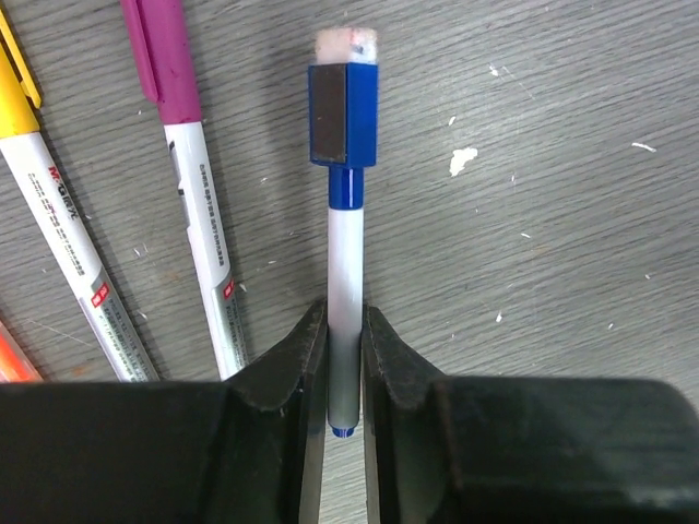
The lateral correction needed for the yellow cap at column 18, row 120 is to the left.
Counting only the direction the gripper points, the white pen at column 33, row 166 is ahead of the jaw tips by 9mm.
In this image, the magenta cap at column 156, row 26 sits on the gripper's left.
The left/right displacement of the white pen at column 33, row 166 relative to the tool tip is 82mm to the left.
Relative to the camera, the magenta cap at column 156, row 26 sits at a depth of 104mm.
